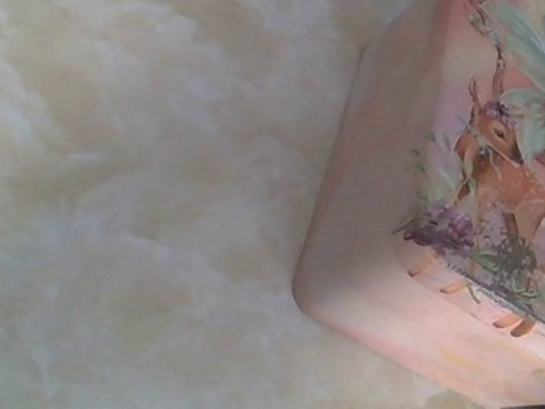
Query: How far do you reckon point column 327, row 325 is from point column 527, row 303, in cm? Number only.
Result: 8.8
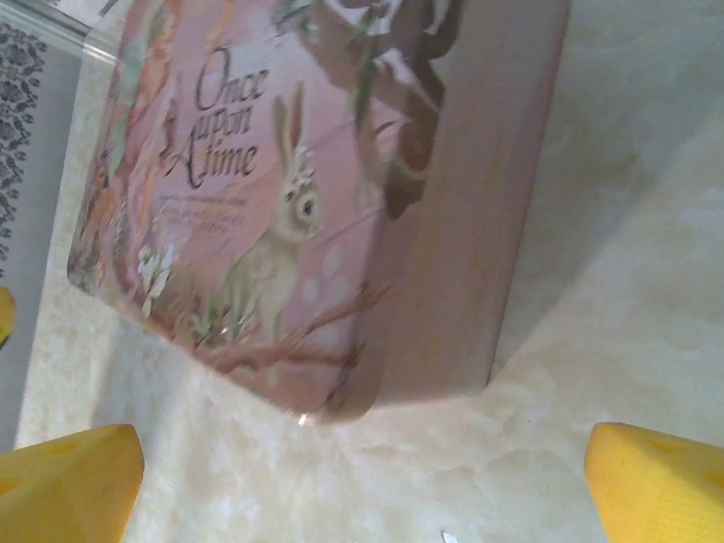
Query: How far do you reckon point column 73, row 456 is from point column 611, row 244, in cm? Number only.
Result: 16.1
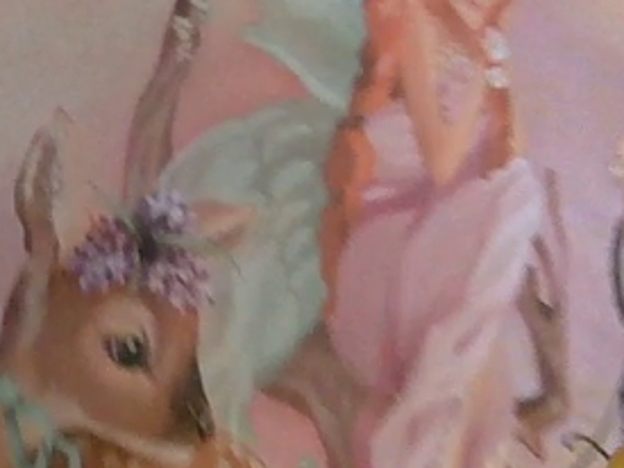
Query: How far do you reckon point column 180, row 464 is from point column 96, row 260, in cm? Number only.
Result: 2.4
